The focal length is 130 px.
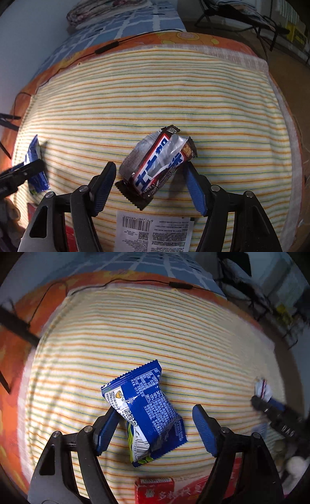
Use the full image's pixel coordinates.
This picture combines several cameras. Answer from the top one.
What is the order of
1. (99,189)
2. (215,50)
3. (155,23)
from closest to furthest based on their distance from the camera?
1. (99,189)
2. (215,50)
3. (155,23)

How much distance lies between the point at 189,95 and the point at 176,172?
0.315 ft

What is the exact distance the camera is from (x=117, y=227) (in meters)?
0.097

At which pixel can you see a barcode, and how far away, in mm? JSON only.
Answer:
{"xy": [136, 224], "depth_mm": 98}

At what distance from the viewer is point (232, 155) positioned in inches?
4.60

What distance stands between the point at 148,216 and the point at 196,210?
47 millimetres

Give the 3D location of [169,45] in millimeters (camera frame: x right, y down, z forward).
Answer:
(30, -155, 206)

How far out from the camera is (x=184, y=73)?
174 millimetres

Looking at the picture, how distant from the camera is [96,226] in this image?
0.322 ft

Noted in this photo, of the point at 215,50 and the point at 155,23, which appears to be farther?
the point at 155,23

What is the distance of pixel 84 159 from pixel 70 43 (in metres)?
0.849

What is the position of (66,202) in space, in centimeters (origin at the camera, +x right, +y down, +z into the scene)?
(-5.8, 5.0, 5.6)

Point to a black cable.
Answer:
(107, 48)

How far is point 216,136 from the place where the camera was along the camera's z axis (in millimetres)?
129

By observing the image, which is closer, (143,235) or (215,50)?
(143,235)

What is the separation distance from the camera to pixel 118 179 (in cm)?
12.1

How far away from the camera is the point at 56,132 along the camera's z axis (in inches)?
6.40

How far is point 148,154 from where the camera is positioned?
0.100 metres

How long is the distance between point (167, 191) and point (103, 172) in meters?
0.064
